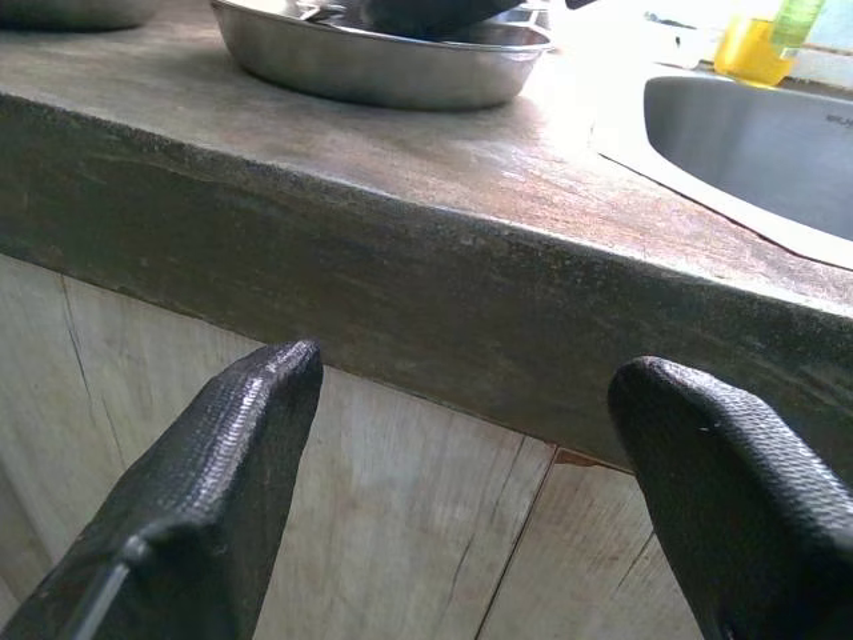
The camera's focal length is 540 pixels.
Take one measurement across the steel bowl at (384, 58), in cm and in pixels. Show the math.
True span ≈ 14.8 cm
Edge pixels: (225, 41), (529, 74)
Span in the image = sqrt((529 - 225)^2 + (74 - 41)^2) = 306 px
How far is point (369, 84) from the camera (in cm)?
23.9
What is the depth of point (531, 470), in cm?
23.4
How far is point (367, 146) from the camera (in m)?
0.202
